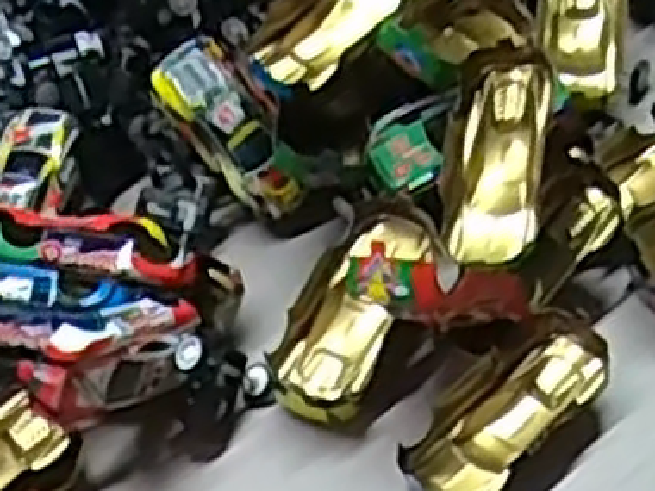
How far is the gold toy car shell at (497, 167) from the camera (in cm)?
36.7
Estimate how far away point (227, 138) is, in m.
0.39
